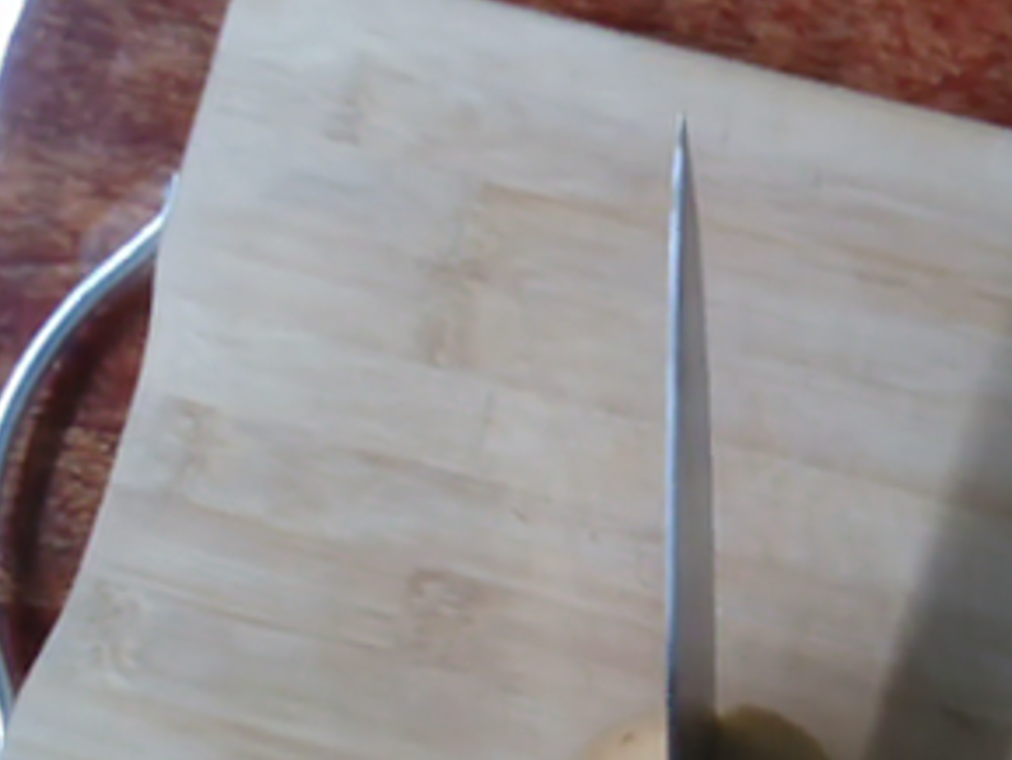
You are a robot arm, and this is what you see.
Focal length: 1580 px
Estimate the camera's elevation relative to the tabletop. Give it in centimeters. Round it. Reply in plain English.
It's 34 cm up.

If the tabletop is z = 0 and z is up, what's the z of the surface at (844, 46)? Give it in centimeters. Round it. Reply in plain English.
Its height is 0 cm.

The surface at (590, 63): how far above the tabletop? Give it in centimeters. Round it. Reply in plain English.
It's 2 cm up.

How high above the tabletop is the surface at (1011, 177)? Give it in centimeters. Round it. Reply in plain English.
It's 2 cm up.

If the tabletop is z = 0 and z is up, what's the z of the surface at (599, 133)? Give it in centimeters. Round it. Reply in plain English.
Its height is 2 cm.

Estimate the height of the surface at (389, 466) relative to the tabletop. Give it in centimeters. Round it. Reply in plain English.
Its height is 2 cm.

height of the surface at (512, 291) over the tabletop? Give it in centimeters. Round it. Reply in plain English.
Its height is 2 cm.

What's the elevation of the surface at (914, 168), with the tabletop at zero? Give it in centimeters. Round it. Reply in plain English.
Its height is 2 cm.

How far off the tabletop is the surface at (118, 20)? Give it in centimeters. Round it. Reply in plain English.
Its height is 0 cm.

